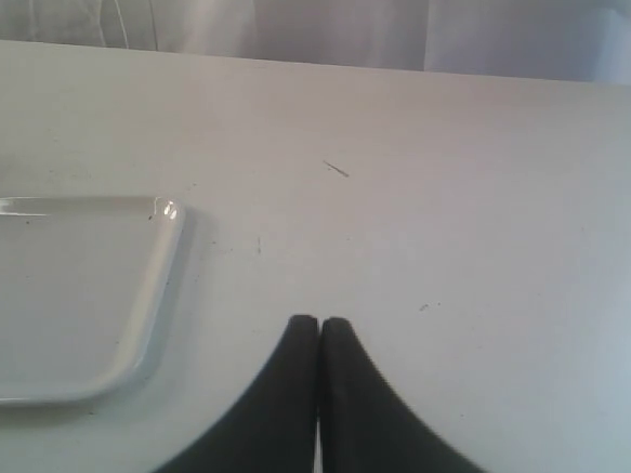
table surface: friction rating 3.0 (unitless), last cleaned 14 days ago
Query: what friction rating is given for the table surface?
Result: 3.0 (unitless)
Query: Camera distance of point (198, 272)?
Result: 379 mm.
Query: What depth would a depth sensor at the camera report for point (448, 53)?
Result: 749 mm.
Query: Please determine whether the tray at (158, 291) is closer to the camera than point (557, 1).
Result: Yes.
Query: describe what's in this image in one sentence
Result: A pale, mostly bare tabletop with a few small dark marks, part of a light grey rounded-corner tray at the left, and a dark gripper at the bottom.
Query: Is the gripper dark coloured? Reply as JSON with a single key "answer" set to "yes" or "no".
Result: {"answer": "yes"}
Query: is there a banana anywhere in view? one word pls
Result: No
